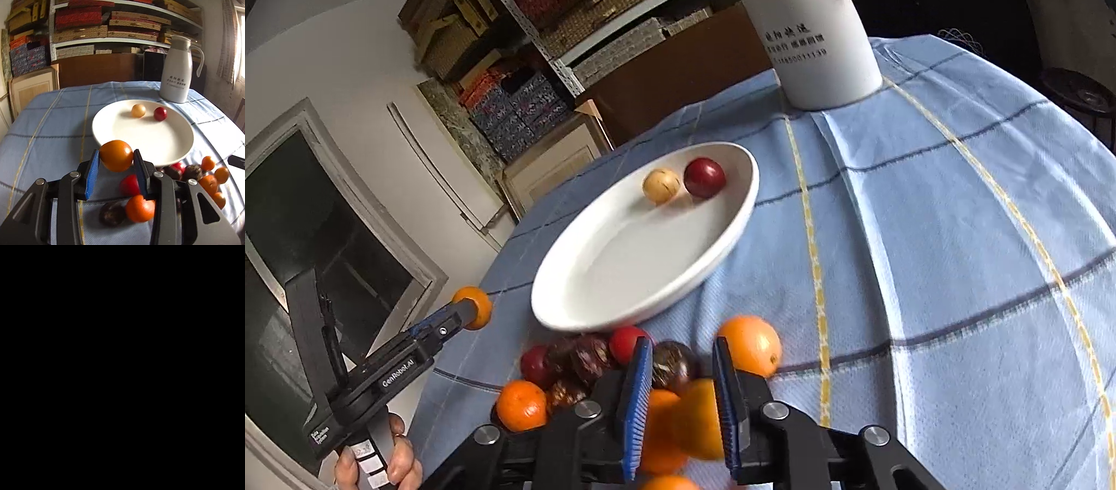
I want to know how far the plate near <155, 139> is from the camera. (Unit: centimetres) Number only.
27.5
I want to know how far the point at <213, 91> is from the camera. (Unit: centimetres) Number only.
115.4
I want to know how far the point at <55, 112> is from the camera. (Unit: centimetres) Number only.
36.7
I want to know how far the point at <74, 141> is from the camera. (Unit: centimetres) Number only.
26.4
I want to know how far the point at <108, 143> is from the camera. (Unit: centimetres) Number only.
12.2
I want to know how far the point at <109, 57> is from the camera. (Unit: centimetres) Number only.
102.2
